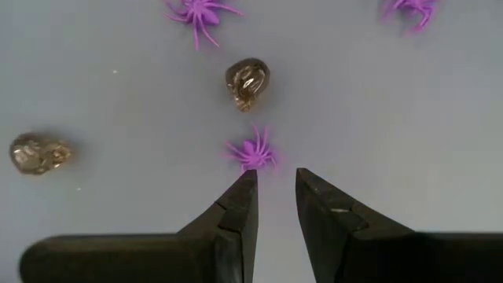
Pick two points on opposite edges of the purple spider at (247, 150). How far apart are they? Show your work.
True span ≈ 2.1 cm
Opposite edges: (229, 156), (268, 145)
Span in pixels = √((268 - 229)² + (156 - 145)²) = 41 px
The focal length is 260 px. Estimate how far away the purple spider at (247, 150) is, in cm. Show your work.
Depth = focal length × true span / span in pixels = 260 × 2.1 / 41 = 13.3 cm
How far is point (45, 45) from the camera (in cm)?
11.4
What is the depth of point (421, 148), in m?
0.143
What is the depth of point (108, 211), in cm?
14.0
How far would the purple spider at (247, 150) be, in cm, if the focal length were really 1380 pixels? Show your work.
Depth = focal length × true span / span in pixels = 1380 × 2.1 / 41 = 70.7 cm
